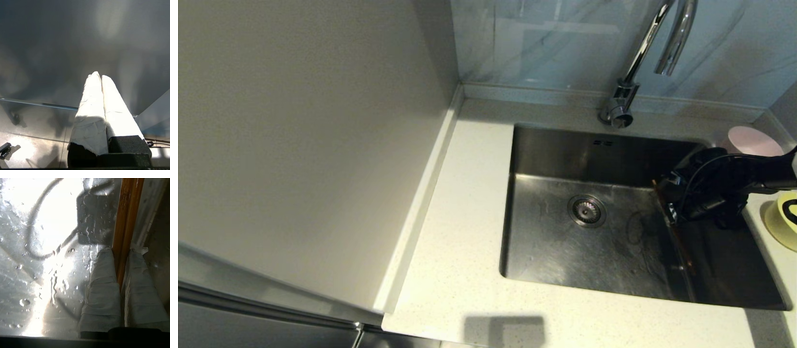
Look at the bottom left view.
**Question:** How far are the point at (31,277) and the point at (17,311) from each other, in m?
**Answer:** About 0.07 metres apart.

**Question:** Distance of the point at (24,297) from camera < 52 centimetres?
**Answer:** Yes.

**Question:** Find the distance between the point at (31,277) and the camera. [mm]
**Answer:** Approximately 218 millimetres.

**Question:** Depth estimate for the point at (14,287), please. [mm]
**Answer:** It's roughly 227 millimetres from the lens.

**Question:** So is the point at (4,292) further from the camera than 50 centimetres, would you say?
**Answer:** No.

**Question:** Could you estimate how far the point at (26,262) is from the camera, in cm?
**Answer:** Its depth is about 21 centimetres.

